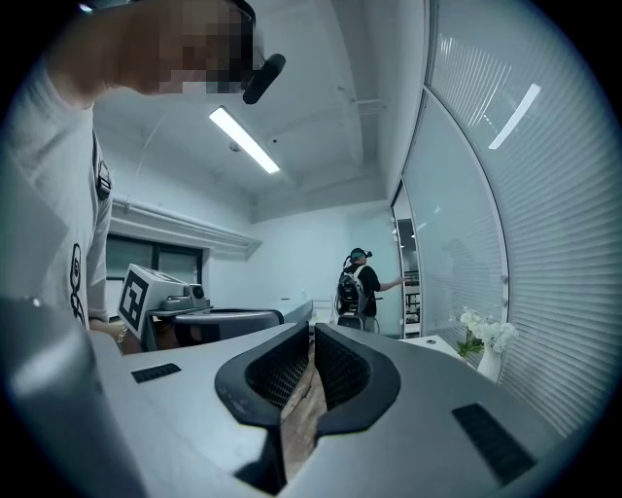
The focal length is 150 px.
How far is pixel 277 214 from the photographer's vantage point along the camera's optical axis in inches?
123.27

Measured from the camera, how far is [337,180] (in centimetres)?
279.4

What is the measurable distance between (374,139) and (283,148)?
161.6cm

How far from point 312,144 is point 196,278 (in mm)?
3242

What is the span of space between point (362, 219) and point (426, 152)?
5.493 feet

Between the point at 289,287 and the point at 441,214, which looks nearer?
the point at 441,214

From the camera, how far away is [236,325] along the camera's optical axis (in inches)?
4.76

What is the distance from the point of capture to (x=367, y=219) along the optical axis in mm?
2475

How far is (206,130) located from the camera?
1574 millimetres

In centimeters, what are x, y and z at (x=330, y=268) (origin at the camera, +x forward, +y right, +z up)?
(258.5, 34.6, -33.9)

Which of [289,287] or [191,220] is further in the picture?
[289,287]

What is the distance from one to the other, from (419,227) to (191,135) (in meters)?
3.345

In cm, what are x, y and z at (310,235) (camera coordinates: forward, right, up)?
(279.6, -1.8, 26.8)

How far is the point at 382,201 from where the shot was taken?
2.425 meters

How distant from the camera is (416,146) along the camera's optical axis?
38.39 inches

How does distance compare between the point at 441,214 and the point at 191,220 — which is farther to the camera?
the point at 191,220

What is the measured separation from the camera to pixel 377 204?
2450mm

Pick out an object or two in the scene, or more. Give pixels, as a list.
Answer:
- flowers [484,335]
